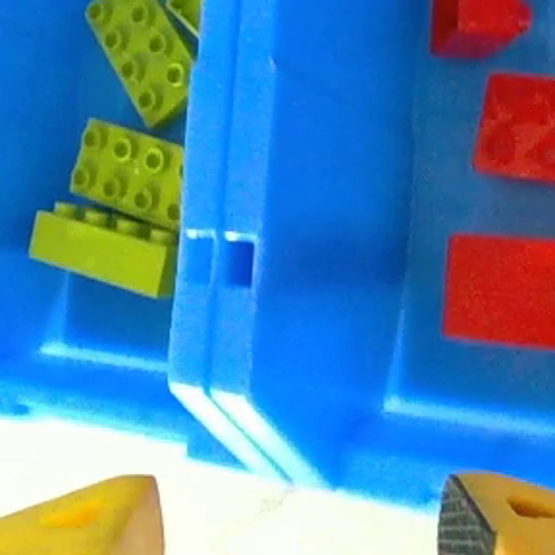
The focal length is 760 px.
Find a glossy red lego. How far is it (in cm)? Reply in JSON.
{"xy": [515, 290], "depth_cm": 22.1}
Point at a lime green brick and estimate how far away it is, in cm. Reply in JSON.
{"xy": [141, 43], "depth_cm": 30.9}
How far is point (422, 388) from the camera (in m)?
0.262
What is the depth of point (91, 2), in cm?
33.5
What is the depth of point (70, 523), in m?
0.078
